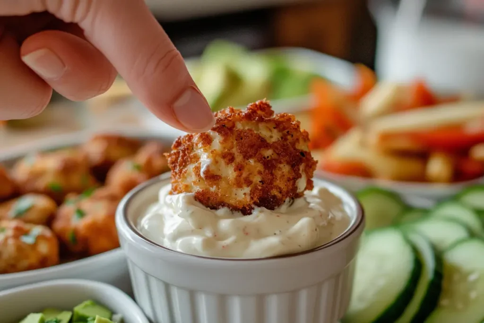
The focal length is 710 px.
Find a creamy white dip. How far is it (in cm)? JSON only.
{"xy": [244, 229], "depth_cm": 21.0}
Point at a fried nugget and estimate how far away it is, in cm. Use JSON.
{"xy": [244, 160], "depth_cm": 21.4}
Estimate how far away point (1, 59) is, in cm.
21.4
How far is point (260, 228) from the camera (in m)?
0.21
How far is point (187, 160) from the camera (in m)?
0.22
